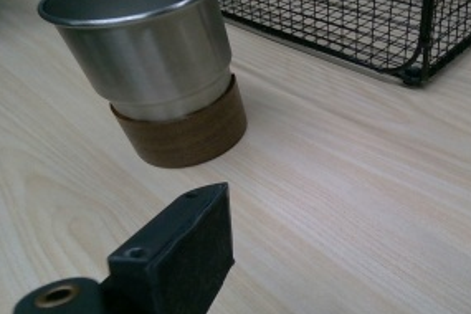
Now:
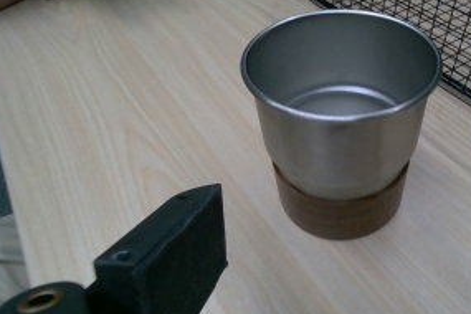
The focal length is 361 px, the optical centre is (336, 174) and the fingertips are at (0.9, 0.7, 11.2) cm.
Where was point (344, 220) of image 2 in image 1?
[180, 141]
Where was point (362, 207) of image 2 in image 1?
[194, 123]
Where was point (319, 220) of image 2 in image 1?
[158, 146]
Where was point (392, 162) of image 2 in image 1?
[205, 66]
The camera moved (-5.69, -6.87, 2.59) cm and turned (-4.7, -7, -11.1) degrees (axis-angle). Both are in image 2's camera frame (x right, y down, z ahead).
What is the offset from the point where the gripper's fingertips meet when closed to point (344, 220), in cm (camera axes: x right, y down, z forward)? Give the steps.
Same point in image 1: (180, 141)
Lens distortion: small
Corrected for the turn = (180, 141) rotated by (4.7, 7, 11.1) degrees = (240, 88)
Disparity in y = 88 - 220 = -132 px
Pixels from centre = 88 - 174 = -86 px
Depth = (focal length * move down - pixels from centre * move ahead) / disparity = (361 * (-6.87) - (-86) * 2.59) / (-132) = (-2480.07 - (-222.74)) / (-132) = -2257.33 / (-132) = 17.1 cm
Right of the camera = (x - centre x) * depth / focal length = (344 - 336) * 17.1 / 361 = 0.4 cm
Down from the camera = (y - centre y) * depth / focal length = (220 - 174) * 17.1 / 361 = 2.2 cm
From the fingertips = (right, down, depth) - fingertips = (0.4, 2.2, 17.1) - (0.9, 0.7, 11.2) = (-0.5, 1.5, 5.9) cm
Would the fingertips close on that exact spot? no
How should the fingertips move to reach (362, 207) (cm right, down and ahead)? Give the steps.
Same point in image 1: (194, 123)
Lens distortion: small
Corrected for the turn = (194, 123) rotated by (4.7, 7, 11.1) degrees = (255, 73)
Disparity in y = 73 - 207 = -134 px
Pixels from centre = 73 - 174 = -101 px
Depth = (focal length * move down - pixels from centre * move ahead) / disparity = (361 * (-6.87) - (-101) * 2.59) / (-134) = (-2480.07 - (-261.59)) / (-134) = -2218.48 / (-134) = 16.6 cm
Right of the camera = (x - centre x) * depth / focal length = (362 - 336) * 16.6 / 361 = 1.2 cm
Down from the camera = (y - centre y) * depth / focal length = (207 - 174) * 16.6 / 361 = 1.5 cm
From the fingertips = (right, down, depth) - fingertips = (1.2, 1.5, 16.6) - (0.9, 0.7, 11.2) = (0.3, 0.8, 5.4) cm
Would the fingertips close on that exact spot? no
